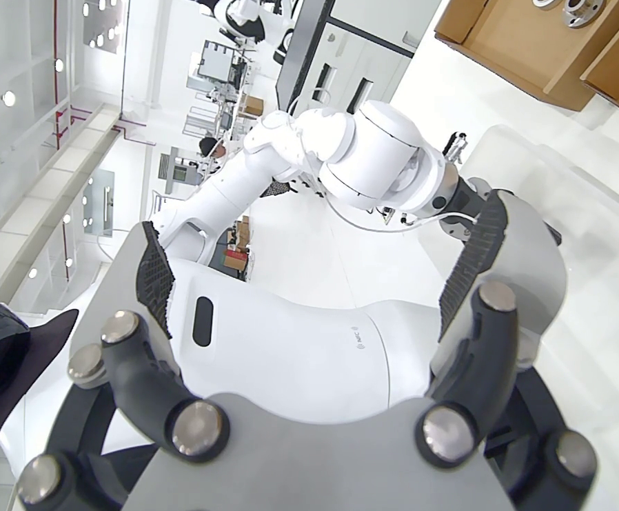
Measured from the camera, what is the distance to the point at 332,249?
2824mm

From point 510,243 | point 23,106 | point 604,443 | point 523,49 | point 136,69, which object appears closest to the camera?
point 510,243

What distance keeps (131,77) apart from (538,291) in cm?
560.5

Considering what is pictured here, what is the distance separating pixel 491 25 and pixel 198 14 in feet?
15.32

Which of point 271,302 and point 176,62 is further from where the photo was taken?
point 176,62

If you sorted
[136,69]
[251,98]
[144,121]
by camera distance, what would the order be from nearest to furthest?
[251,98]
[136,69]
[144,121]

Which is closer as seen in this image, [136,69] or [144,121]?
[136,69]

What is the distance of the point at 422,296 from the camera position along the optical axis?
1689 millimetres

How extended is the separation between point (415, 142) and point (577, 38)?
0.31 metres

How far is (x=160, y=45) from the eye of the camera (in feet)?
13.54

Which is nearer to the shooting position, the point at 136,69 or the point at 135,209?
the point at 136,69

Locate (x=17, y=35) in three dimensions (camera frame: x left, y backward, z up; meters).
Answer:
(3.313, -3.331, 2.436)

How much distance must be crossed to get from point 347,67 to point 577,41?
2.316 feet

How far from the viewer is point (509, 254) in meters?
0.08

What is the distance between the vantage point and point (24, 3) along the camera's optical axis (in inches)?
126.41

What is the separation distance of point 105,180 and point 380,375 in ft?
18.90

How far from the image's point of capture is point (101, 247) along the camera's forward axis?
544.7 centimetres

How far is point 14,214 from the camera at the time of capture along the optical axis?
4105 mm

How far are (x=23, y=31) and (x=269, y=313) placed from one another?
199.37 inches

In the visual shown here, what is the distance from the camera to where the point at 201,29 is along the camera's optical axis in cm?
398.6

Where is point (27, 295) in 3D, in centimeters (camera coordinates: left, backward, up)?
(363.7, -436.4, -51.3)

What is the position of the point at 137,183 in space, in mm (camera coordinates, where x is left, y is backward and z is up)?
(2792, -5248, 1130)

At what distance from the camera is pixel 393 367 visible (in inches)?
19.18
